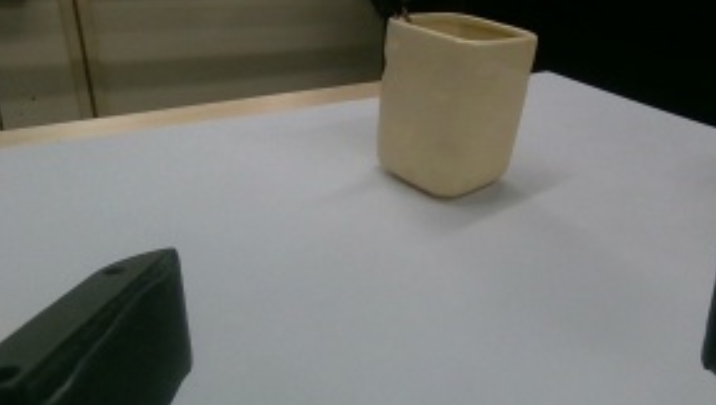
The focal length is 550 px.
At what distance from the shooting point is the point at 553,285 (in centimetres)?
30.2

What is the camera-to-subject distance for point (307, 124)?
1.620 feet

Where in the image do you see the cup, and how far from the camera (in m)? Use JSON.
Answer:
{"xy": [453, 101], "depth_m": 0.346}

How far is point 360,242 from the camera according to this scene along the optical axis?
327 millimetres

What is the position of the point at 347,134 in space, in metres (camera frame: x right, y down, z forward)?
(-0.008, -0.059, 0.481)

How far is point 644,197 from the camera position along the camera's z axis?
1.363 feet

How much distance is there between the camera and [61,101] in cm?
143.3

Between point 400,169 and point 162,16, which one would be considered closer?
point 400,169

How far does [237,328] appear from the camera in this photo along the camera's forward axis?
0.832 feet

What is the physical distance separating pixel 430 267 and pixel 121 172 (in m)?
0.22

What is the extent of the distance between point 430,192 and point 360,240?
0.09 metres

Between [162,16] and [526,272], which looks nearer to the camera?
[526,272]

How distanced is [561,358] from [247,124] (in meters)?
0.33

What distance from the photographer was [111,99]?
1517 millimetres

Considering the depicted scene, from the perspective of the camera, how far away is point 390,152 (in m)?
0.40

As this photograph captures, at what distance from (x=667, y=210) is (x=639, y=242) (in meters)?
0.07

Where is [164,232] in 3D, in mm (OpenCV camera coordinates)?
(-111, 18, 321)
